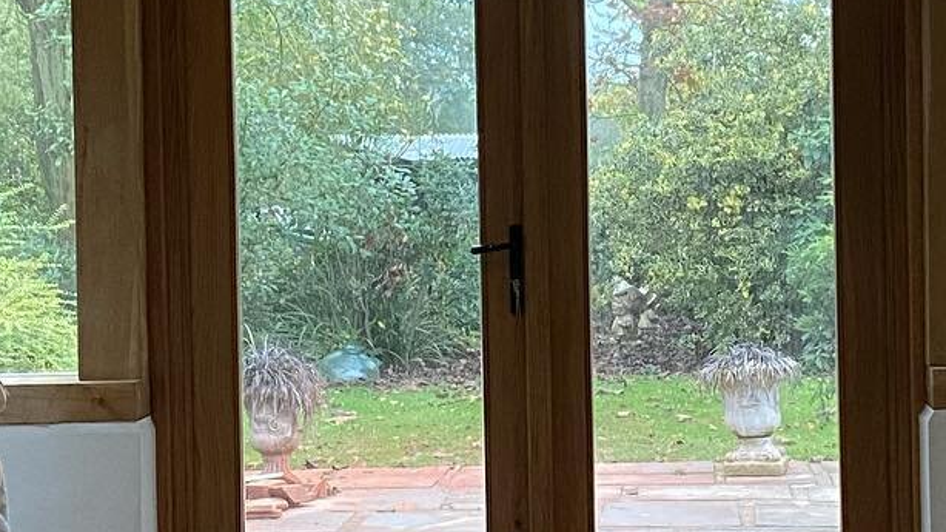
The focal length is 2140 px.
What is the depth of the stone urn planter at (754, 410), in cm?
582.0
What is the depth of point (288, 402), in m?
5.867
